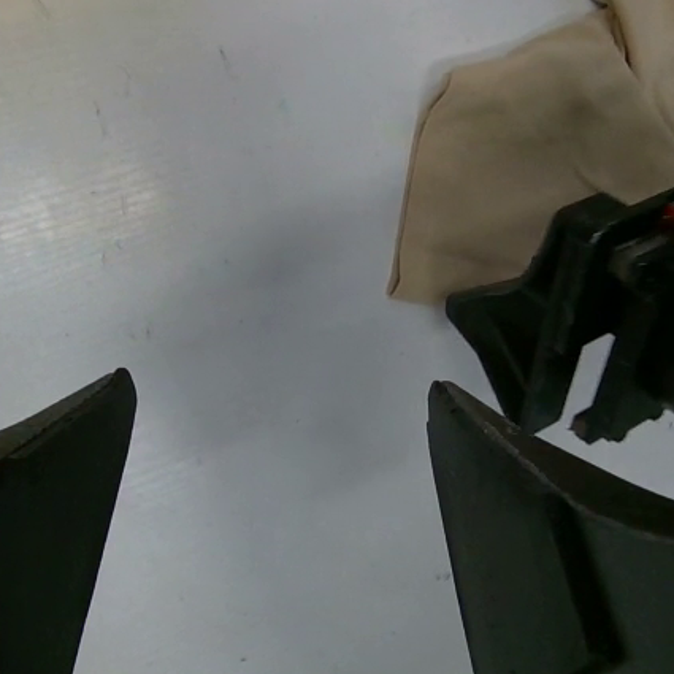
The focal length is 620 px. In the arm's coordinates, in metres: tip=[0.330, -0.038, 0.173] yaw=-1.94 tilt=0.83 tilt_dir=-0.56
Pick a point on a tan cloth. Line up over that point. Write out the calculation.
Tan cloth: at (533, 130)
Going straight down, the gripper lands at: (227, 330)
Error right in the picture ~ 0.160 m
Error up in the picture ~ 0.106 m
Picture right, in the arm's axes = (cos(yaw), sin(yaw)) = (cos(-1.94), sin(-1.94)) = (-0.361, -0.933)
Picture up, in the arm's axes = (-sin(yaw), cos(yaw)) = (0.933, -0.361)
Move = error right * picture right + error up * picture up = 0.160 * (-0.361, -0.933) + 0.106 * (0.933, -0.361) = (0.041, -0.188) m
Goal = tip + move = (0.330, -0.038) + (0.041, -0.188) = (0.371, -0.226) m
Length of the move = sqrt(0.041**2 + (-0.188)**2) = 0.192 m
Lined up before the move (within 0.02 m)? 0.192 >= 0.02, so no
